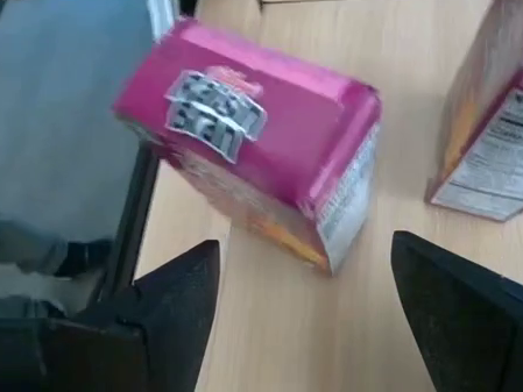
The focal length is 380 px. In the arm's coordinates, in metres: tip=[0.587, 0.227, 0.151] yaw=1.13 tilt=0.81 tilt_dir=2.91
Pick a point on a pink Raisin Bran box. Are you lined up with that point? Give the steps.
Pink Raisin Bran box: pixel (261, 123)
Spot straight below the gripper: (333, 297)
Gap right in the picture ≈ -0.008 m
Gap up in the picture ≈ 0.026 m
Picture right, in the arm's axes = (cos(yaw), sin(yaw)) = (cos(1.13), sin(1.13)) = (0.427, 0.904)
Picture up, in the arm's axes = (-sin(yaw), cos(yaw)) = (-0.904, 0.427)
Move = gap right · picture right + gap up · picture up = -0.008 · (0.427, 0.904) + 0.026 · (-0.904, 0.427) = (-0.027, 0.004) m
New position = tip + move = (0.587, 0.227) + (-0.027, 0.004) = (0.560, 0.231) m
Length of the move = √((-0.027)² + 0.004²) = 0.027 m
Lined up (within 0.02 m)? 0.027 ≥ 0.02, so no
